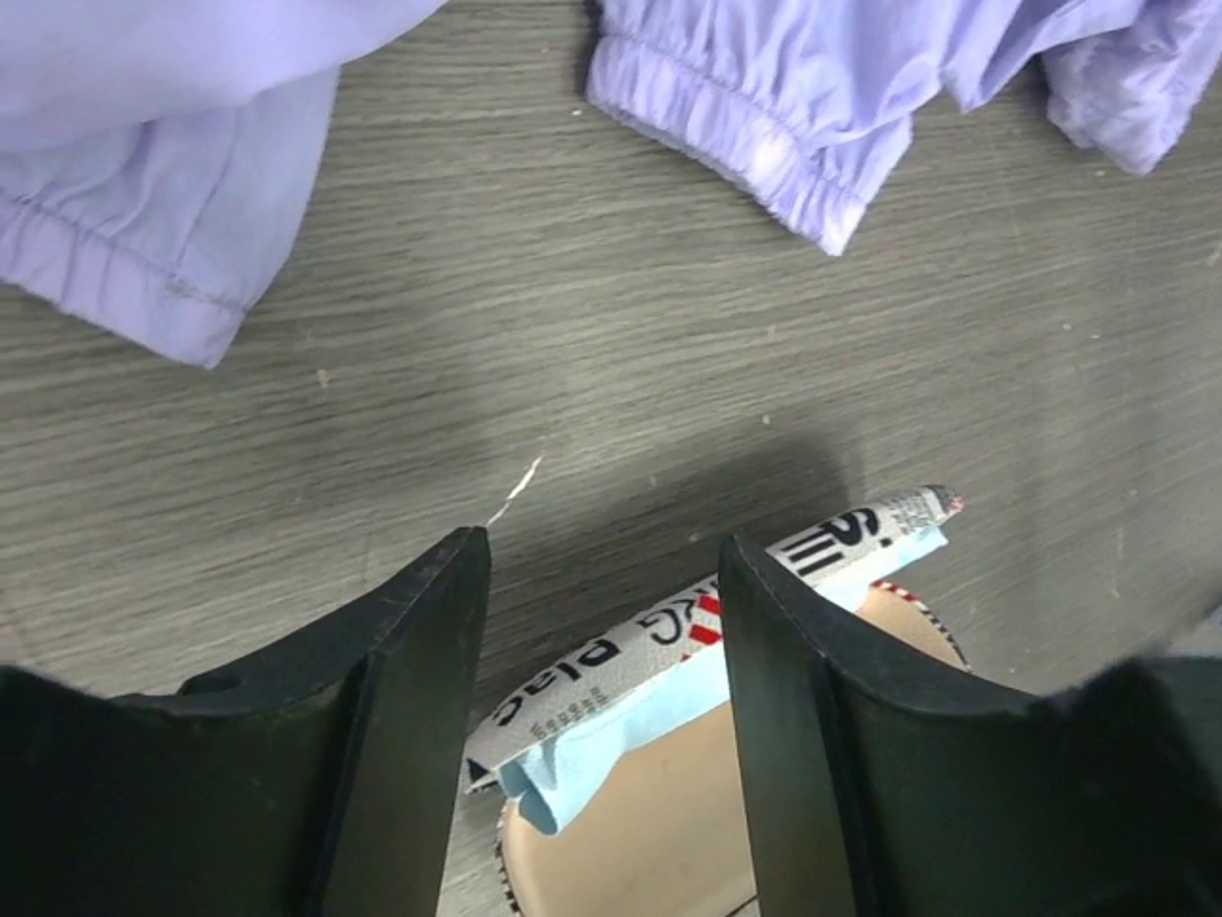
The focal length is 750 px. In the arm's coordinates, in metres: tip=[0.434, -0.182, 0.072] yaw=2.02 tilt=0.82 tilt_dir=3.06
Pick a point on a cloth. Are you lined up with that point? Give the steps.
Cloth: at (573, 755)
Going straight down, the gripper lands at: (505, 491)
Gap right in the image ≈ -0.002 m
Gap up in the image ≈ -0.051 m
Image right, in the arm's axes = (cos(yaw), sin(yaw)) = (cos(2.02), sin(2.02)) = (-0.434, 0.901)
Image up, in the arm's axes = (-sin(yaw), cos(yaw)) = (-0.901, -0.434)
Move = gap right · image right + gap up · image up = -0.002 · (-0.434, 0.901) + (-0.051) · (-0.901, -0.434) = (0.047, 0.020) m
New position = tip + move = (0.434, -0.182) + (0.047, 0.020) = (0.481, -0.162) m
Length of the move = √(0.047² + 0.020²) = 0.051 m
Lined up (within 0.02 m)? 0.051 ≥ 0.02, so no
